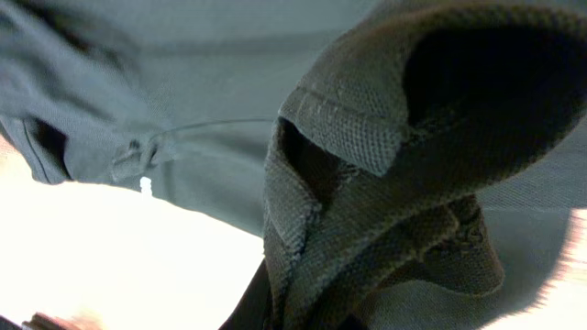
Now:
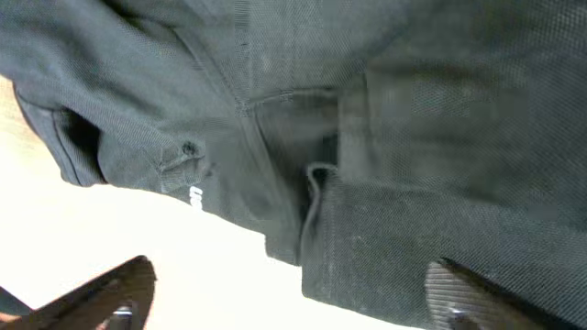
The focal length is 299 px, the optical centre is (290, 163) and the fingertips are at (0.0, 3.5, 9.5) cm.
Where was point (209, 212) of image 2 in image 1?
[158, 198]
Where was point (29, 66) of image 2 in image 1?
[4, 84]
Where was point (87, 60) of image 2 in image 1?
[51, 78]
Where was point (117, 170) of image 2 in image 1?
[81, 168]
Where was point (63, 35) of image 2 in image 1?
[31, 59]
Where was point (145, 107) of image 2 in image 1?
[99, 114]
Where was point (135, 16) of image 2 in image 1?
[84, 44]
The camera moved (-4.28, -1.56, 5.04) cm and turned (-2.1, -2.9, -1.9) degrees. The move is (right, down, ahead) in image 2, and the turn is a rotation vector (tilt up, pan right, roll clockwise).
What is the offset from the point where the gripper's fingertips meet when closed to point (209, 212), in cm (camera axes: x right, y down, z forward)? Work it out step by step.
Same point in image 1: (158, 198)
Lens distortion: small
Without the rotation = (158, 198) rotated by (2.1, 2.9, 1.9) degrees = (175, 182)
Parallax in x = 175 - 209 = -34 px
Pixels from centre = 175 - 290 = -115 px
Depth = (focal length × move right - pixels from centre × move ahead) / parallax = (299 × (-4.28) - (-115) × 5.04) / (-34) = (-1279.72 - (-579.6)) / (-34) = -700.12 / (-34) = 20.6 cm
Right of the camera = (x - centre x) × depth / focal length = (209 - 290) × 20.6 / 299 = -5.6 cm
Down from the camera = (y - centre y) × depth / focal length = (212 - 163) × 20.6 / 299 = 3.4 cm
Offset = (right, down, depth) - fingertips = (-5.6, 3.4, 20.6) - (0.0, 3.5, 9.5) = (-5.6, -0.1, 11.1) cm
Between the fingers? no
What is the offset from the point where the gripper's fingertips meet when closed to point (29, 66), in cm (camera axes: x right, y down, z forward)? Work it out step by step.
Same point in image 1: (4, 84)
Lens distortion: small
Without the rotation = (4, 84) rotated by (2.1, 2.9, 1.9) degrees = (32, 67)
Parallax in x = 32 - 29 = 3 px, too small to triangulate
Depth by eye ≈ 15.8 cm
Right of the camera ≈ -14.0 cm
Down from the camera ≈ -5.2 cm
Offset = (right, down, depth) - fingertips = (-14.0, -5.2, 15.8) - (0.0, 3.5, 9.5) = (-14.0, -8.7, 6.3) cm
Between the fingers? no
